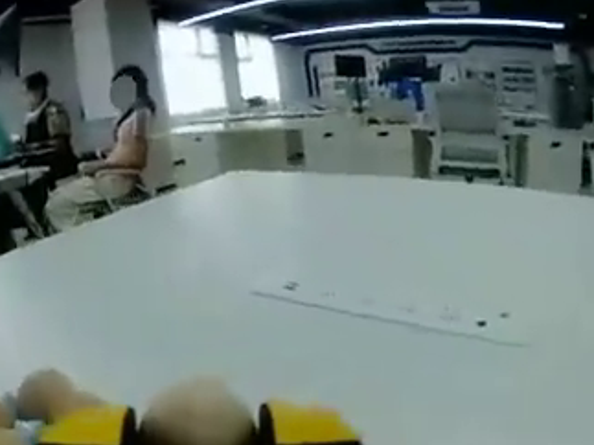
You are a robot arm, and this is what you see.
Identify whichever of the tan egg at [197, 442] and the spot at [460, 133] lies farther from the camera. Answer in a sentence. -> Of the tan egg at [197, 442] and the spot at [460, 133], the one farther from the camera is the spot at [460, 133].
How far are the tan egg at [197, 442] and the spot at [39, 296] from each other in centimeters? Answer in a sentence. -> The actual distance between the tan egg at [197, 442] and the spot at [39, 296] is close to 41 cm.
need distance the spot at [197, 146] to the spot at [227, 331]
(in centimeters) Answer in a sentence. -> A straight line from the spot at [197, 146] to the spot at [227, 331] would be 307 cm long.
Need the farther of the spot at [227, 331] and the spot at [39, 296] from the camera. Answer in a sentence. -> Looking at the spot at [227, 331] and the spot at [39, 296], the one further back is the spot at [39, 296].
